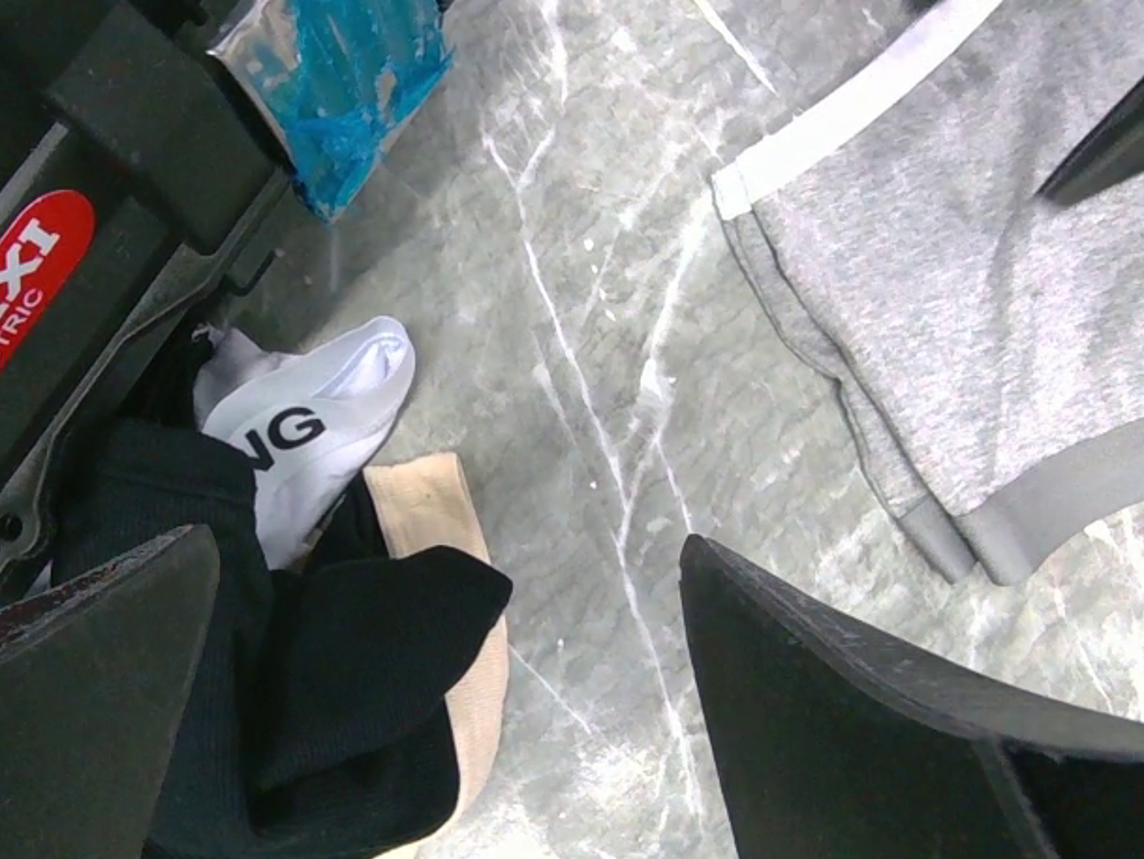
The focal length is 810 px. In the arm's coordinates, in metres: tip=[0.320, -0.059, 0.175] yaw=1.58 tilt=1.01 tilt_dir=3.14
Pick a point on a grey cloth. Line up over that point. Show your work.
Grey cloth: pixel (1041, 339)
Spot straight below the gripper: (451, 551)
Gap right in the image ≈ 0.237 m
Gap up in the image ≈ 0.088 m
Image right, in the arm's axes = (cos(yaw), sin(yaw)) = (cos(1.58), sin(1.58)) = (-0.009, 1.000)
Image up, in the arm's axes = (-sin(yaw), cos(yaw)) = (-1.000, -0.009)
Move = gap right × image right + gap up × image up = 0.237 × (-0.009, 1.000) + 0.088 × (-1.000, -0.009) = (-0.090, 0.236) m
Target = tip + move = (0.320, -0.059) + (-0.090, 0.236) = (0.230, 0.177) m
Distance to move = √((-0.090)² + 0.236²) = 0.253 m
Lined up already (within 0.02 m)? 0.253 ≥ 0.02, so no
